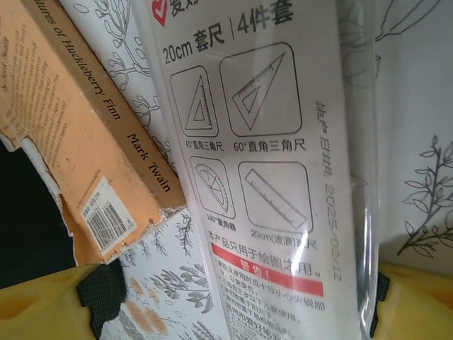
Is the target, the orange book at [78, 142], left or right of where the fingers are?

left

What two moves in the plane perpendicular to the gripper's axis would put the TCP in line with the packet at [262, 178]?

right by 1 cm, then up by 3 cm

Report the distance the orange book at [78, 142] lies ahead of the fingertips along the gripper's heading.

7 cm

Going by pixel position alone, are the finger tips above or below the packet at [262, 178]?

below

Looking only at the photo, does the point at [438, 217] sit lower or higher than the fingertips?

higher

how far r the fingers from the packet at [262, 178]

3 cm

